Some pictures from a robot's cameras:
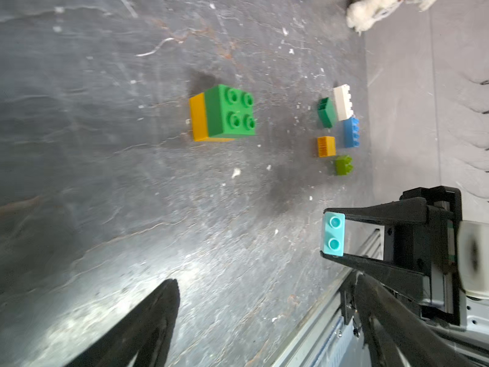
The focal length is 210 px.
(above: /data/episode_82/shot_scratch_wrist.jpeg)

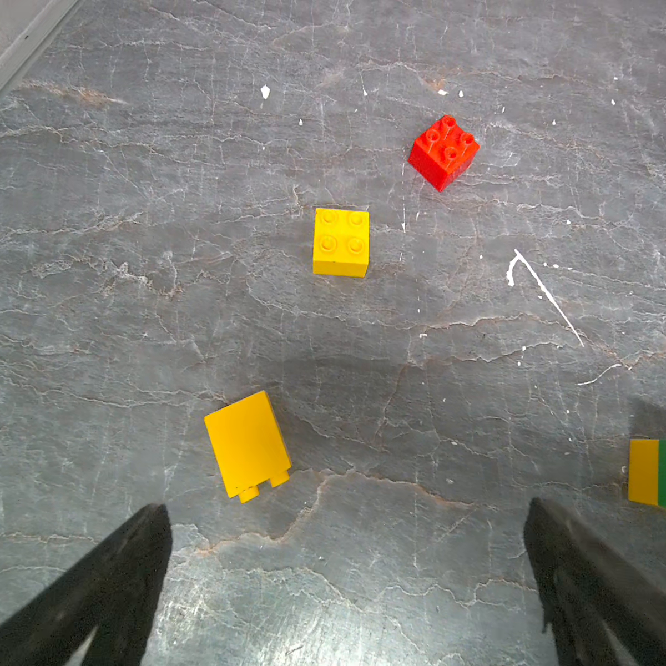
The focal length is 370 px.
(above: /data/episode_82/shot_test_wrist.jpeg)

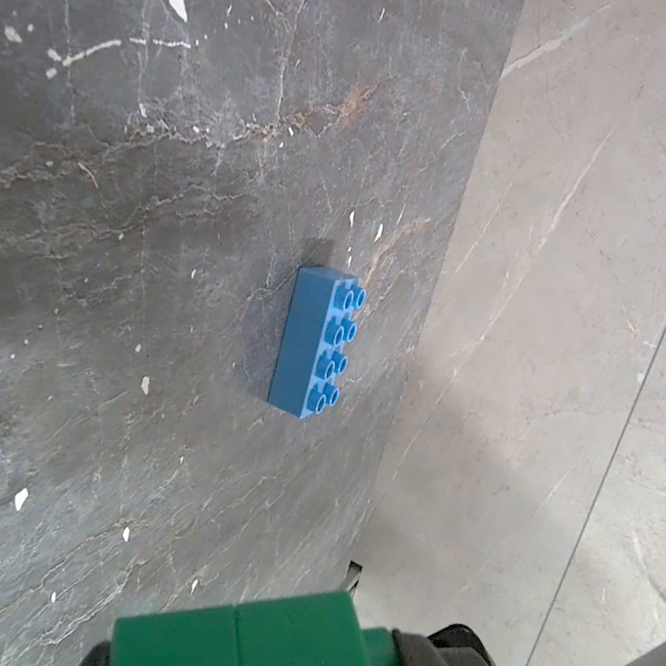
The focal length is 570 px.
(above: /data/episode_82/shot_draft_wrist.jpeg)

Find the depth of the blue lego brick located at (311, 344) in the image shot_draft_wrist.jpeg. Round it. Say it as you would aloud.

twenty-six centimetres

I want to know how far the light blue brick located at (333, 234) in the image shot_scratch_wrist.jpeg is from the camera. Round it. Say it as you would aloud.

seventeen centimetres

